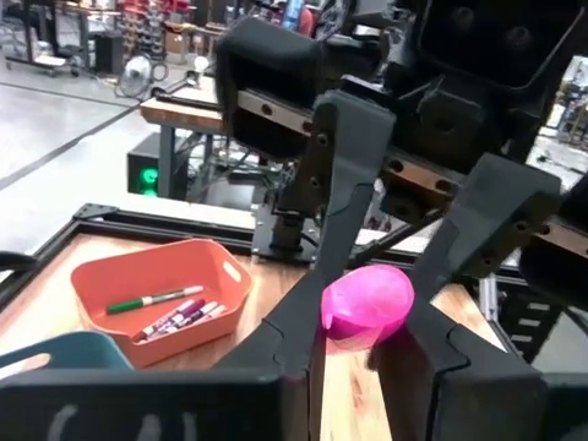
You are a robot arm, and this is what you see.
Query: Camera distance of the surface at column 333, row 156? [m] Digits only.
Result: 0.152
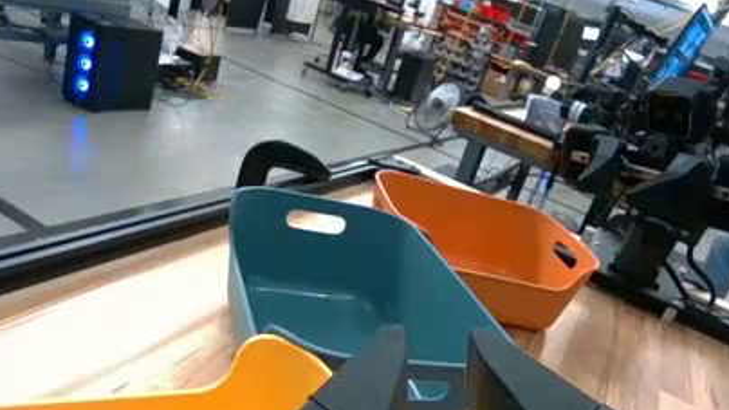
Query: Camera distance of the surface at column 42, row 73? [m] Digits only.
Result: 3.938
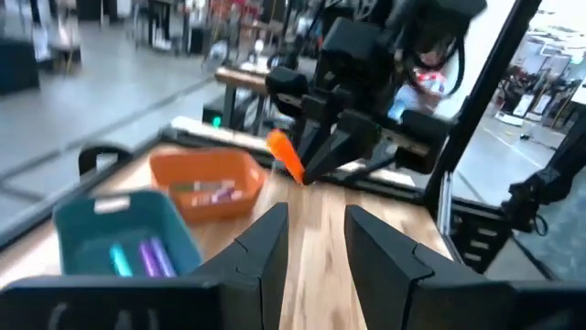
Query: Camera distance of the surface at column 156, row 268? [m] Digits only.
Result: 0.416
